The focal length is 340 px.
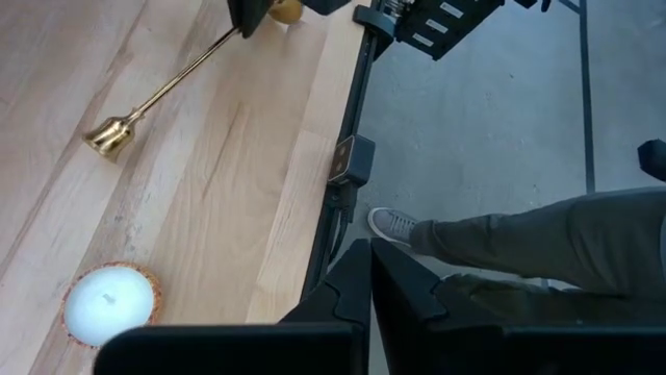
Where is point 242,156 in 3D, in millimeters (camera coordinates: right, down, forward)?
(-93, -34, 338)

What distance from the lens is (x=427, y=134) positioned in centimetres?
153.7

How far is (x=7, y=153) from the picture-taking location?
10.54 inches

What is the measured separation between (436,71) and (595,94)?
128.1cm

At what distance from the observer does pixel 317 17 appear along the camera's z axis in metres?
0.418

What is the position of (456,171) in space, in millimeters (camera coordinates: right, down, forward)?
(554, -90, 1547)

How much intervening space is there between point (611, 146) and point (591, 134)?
0.586 ft

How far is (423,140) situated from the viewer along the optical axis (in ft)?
4.993

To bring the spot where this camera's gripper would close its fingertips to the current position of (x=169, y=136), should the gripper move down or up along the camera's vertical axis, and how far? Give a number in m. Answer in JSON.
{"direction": "up", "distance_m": 0.070}

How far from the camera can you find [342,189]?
1.124 ft

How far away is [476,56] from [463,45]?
9.2 centimetres

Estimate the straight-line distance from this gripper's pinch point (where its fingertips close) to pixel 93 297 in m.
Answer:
0.233

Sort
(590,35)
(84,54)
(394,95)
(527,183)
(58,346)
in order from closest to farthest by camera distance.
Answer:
(58,346)
(84,54)
(394,95)
(527,183)
(590,35)

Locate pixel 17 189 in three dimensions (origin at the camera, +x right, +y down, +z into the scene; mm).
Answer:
(-252, -2, 264)

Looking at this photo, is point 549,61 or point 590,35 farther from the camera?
point 590,35

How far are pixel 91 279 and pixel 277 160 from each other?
0.186 meters

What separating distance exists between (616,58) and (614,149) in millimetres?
779

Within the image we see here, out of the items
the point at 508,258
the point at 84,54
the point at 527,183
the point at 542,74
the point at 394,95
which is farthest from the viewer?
the point at 542,74

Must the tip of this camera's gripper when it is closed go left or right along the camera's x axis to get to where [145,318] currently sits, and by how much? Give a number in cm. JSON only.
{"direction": "left", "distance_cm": 15.1}

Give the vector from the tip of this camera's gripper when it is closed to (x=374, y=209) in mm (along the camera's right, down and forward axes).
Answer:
(140, 55, 1211)

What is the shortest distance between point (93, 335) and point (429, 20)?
2.271 feet

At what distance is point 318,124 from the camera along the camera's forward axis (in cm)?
37.9

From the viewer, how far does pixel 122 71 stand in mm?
315

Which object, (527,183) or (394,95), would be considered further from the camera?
(527,183)

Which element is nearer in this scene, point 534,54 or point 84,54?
point 84,54

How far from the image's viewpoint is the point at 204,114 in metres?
0.334

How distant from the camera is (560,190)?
5.858ft
